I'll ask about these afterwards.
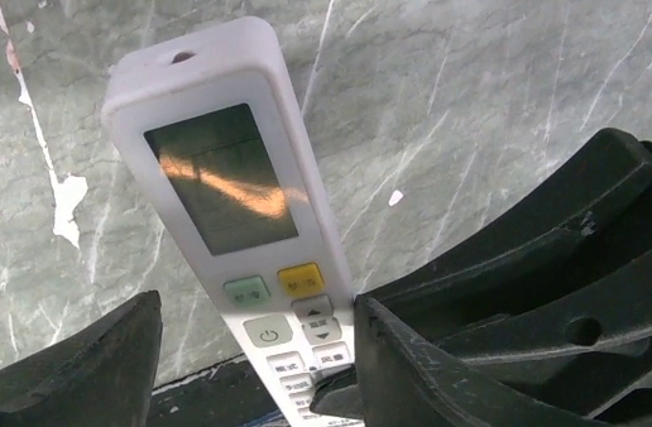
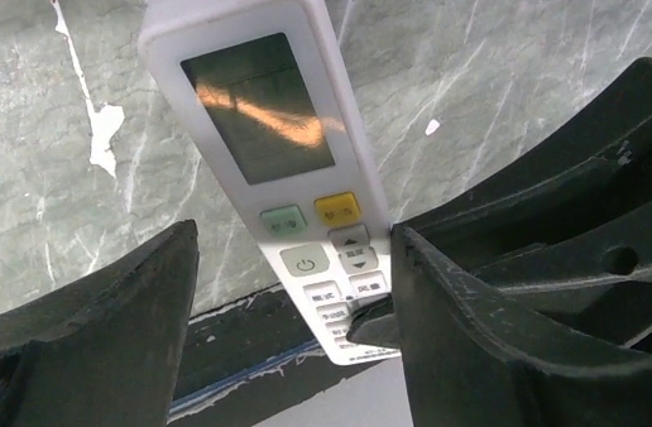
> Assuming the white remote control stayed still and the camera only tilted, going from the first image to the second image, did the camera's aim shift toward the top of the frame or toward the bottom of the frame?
toward the bottom of the frame
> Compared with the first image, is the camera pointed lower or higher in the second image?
lower
